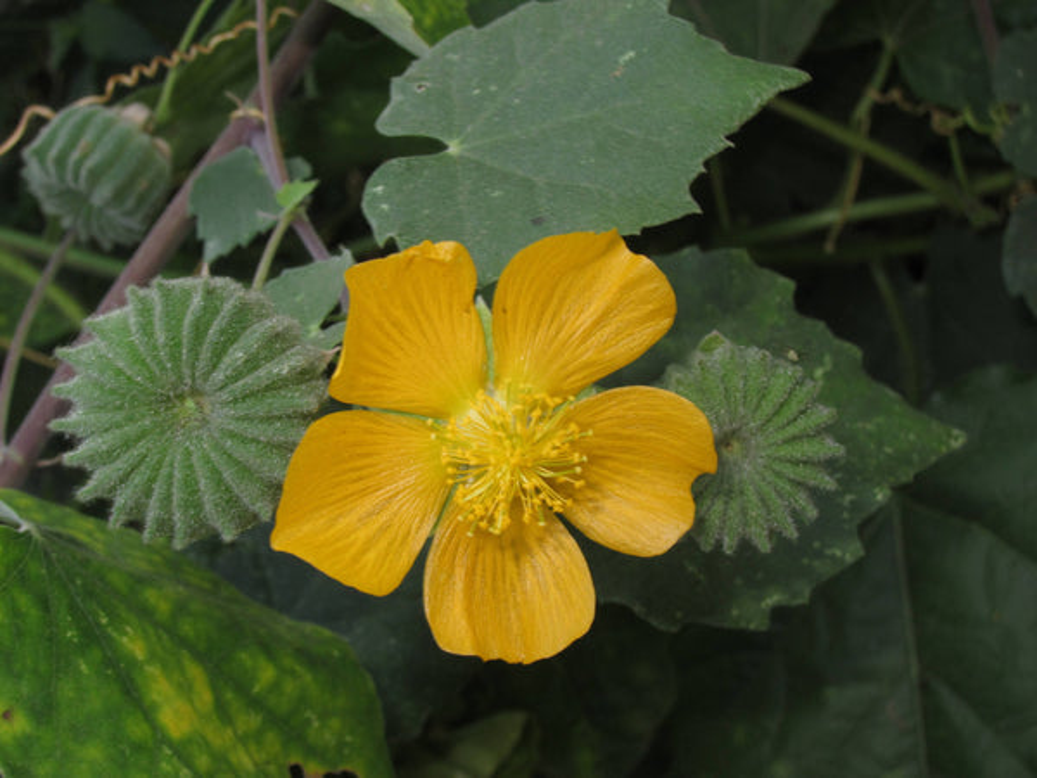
What is the depth value of the green leaf at 854,427? Report lengths in cm. Roughly is fine. Just the number.
16
From this photo, how wide is the ribbed seed capsule at 190,407? Report lengths in cm. Roughly is fine. Just the number.
2
I need the width of the yellow flower at 496,440. Report lengths in cm. Roughly is fine. Just the number.
4
What's the actual width across the green leaf at 854,427? Report lengths in cm. Roughly is fine. Just the number.
4
Would the yellow petal at 576,312 make it through a 2.9 cm-wide passage? Write 1 for yes and 0 for no.
1
